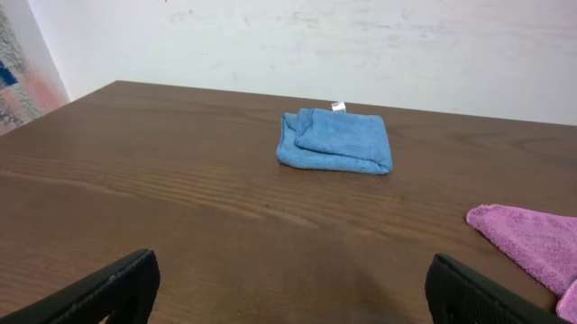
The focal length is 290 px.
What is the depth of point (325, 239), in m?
0.306
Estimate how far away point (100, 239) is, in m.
0.299
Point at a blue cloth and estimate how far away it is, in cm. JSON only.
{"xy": [331, 140], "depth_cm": 41.8}
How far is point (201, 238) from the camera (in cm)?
30.3
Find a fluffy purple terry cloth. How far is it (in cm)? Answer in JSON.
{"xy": [534, 235], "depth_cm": 31.1}
